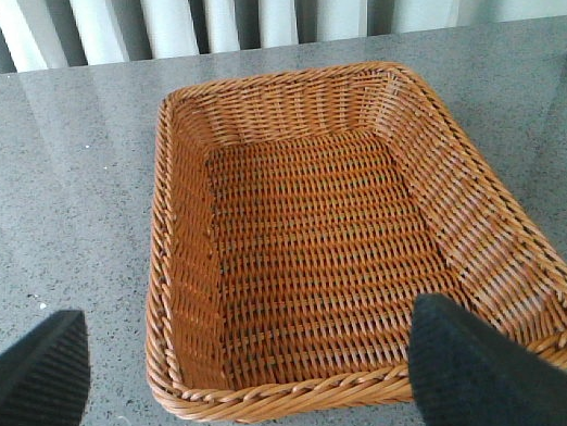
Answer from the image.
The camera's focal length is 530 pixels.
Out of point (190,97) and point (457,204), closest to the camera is point (457,204).
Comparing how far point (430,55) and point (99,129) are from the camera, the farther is point (430,55).
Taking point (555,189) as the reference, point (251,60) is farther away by 8 inches.
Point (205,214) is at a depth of 17 inches.
